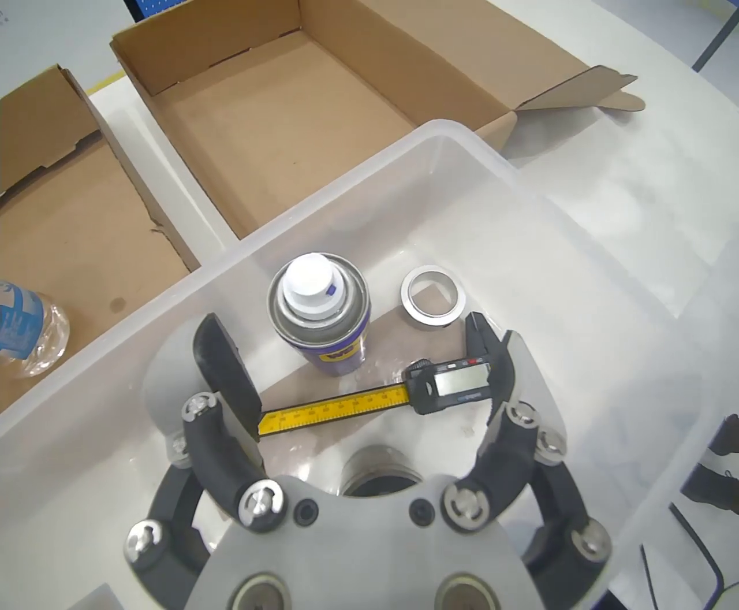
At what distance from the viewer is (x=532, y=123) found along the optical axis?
0.28 m

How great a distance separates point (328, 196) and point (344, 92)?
0.24m

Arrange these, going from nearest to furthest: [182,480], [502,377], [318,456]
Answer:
[182,480] < [502,377] < [318,456]

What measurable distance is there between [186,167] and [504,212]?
29.0 centimetres

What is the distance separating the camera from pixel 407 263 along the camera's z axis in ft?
0.76

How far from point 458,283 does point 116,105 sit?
42.6 cm

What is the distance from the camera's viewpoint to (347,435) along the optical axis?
0.627 feet

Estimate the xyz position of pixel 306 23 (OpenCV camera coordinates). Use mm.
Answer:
(-70, -356, 313)

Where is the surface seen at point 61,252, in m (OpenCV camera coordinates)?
(-0.274, -0.059, 0.231)

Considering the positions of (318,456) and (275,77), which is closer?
(318,456)

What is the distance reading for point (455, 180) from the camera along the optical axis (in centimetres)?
16.4

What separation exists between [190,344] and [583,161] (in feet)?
1.23

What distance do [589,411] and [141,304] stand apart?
357 millimetres

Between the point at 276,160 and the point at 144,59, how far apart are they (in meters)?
0.19

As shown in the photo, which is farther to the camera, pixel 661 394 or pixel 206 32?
pixel 206 32

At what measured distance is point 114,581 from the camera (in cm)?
15.9

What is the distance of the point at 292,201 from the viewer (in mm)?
248

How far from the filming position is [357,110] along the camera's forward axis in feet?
0.93

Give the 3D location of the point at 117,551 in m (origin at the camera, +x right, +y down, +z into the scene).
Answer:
(-0.165, 0.157, 0.165)

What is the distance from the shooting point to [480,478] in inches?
2.65

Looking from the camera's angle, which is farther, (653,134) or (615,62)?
(615,62)

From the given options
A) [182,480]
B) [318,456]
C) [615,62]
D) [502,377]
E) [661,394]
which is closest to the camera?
[182,480]

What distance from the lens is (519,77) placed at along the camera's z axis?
21.9 centimetres
